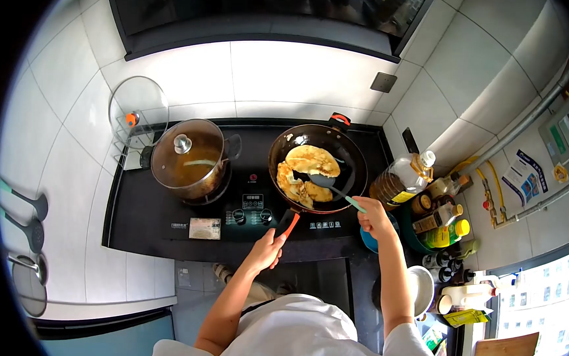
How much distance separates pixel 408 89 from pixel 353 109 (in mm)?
279

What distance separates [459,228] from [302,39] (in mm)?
762

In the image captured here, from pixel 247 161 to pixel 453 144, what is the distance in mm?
859

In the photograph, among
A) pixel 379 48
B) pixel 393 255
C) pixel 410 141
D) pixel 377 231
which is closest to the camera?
pixel 393 255

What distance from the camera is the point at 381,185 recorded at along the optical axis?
681mm

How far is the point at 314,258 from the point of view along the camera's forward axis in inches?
26.10

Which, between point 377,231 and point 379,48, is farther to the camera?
point 379,48

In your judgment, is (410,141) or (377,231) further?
(410,141)

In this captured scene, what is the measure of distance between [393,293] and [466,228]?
15.25 inches

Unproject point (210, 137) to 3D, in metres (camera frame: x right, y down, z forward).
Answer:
(-0.268, -0.145, 0.682)

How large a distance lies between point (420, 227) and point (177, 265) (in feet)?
5.354

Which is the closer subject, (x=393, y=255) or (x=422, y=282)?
(x=393, y=255)

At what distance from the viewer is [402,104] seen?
0.742 meters

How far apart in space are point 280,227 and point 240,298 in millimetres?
202

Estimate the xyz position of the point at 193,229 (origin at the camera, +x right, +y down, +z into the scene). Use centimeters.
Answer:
(-33.6, 18.2, 66.1)

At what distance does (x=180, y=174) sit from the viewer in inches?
23.36

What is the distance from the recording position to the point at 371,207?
0.420 metres

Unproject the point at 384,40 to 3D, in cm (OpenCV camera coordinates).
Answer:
(29.6, -44.1, 46.6)

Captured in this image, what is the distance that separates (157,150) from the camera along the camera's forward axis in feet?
1.842

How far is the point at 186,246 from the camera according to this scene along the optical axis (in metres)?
0.653

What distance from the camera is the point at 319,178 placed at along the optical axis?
667 mm

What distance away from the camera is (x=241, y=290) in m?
0.362

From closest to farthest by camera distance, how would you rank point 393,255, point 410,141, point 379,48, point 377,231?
point 393,255 → point 377,231 → point 379,48 → point 410,141
